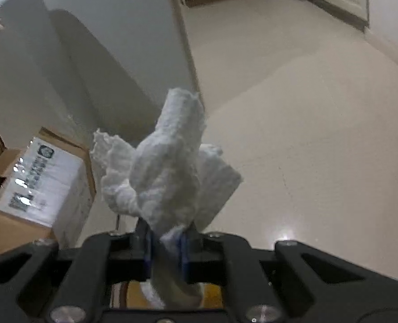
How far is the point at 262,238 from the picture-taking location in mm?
924

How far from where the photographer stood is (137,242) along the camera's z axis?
4.00 inches

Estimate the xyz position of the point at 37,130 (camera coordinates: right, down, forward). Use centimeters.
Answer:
(-34.9, -6.3, 65.6)

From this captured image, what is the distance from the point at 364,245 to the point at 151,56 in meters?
0.956

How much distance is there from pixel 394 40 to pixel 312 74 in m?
0.497

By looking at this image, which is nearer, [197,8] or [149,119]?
[149,119]

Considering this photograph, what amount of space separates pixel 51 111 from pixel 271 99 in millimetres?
956

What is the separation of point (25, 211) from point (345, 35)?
2000mm

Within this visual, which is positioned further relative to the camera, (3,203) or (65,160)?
(65,160)

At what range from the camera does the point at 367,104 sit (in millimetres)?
1252

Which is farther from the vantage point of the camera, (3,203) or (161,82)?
(161,82)

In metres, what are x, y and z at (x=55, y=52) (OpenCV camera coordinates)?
(-0.418, -0.318, 0.870)

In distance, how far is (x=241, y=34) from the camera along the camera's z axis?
201.7cm

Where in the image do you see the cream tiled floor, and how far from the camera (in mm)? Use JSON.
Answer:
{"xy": [318, 149], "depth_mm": 1134}

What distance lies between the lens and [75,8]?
1001mm

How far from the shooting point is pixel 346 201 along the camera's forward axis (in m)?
0.943

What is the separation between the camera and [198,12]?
252.6cm

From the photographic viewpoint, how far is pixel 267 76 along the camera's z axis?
1568 mm
